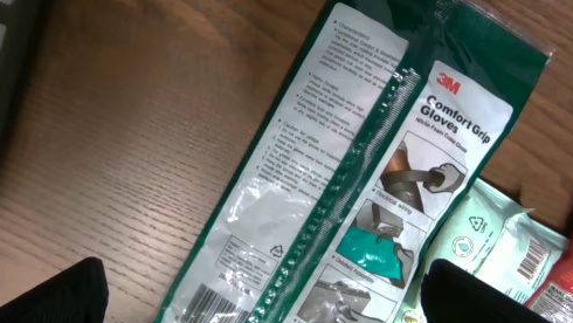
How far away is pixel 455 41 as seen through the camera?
233mm

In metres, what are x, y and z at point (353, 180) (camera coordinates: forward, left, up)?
(0.235, -0.040, -0.011)

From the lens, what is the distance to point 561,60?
255 millimetres

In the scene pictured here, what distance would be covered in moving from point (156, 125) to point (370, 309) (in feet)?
0.57

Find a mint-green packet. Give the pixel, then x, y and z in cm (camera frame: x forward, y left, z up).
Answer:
[482,240], at (24.5, -12.1, -4.9)

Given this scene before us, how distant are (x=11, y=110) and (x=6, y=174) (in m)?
0.04

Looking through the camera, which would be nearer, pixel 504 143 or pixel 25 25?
pixel 25 25

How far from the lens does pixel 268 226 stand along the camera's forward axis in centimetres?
23.9

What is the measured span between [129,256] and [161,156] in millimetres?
71

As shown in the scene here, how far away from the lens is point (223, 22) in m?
0.23

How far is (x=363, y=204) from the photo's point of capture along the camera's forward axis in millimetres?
235

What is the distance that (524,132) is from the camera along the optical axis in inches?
10.27

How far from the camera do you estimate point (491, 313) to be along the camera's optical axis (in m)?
0.07

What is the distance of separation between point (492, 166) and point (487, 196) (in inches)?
0.91

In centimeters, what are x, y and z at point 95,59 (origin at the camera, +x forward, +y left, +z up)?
(22.3, 11.8, 6.3)

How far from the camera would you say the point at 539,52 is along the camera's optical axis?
247mm

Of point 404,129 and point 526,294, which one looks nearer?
point 404,129

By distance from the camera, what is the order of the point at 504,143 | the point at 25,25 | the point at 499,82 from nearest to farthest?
the point at 25,25
the point at 499,82
the point at 504,143
